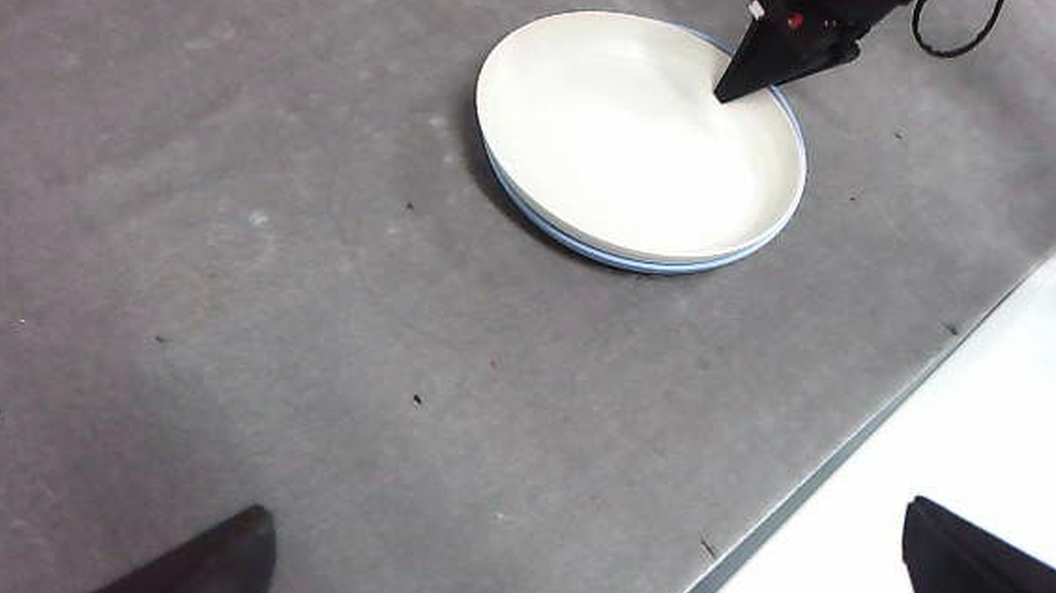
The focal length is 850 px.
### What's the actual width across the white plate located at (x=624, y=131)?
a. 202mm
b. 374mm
a.

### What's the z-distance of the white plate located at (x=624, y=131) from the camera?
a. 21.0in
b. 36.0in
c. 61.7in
a.

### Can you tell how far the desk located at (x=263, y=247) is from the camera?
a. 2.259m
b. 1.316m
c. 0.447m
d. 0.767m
c.

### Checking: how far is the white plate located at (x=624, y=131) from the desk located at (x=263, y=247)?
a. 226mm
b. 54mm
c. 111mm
a.

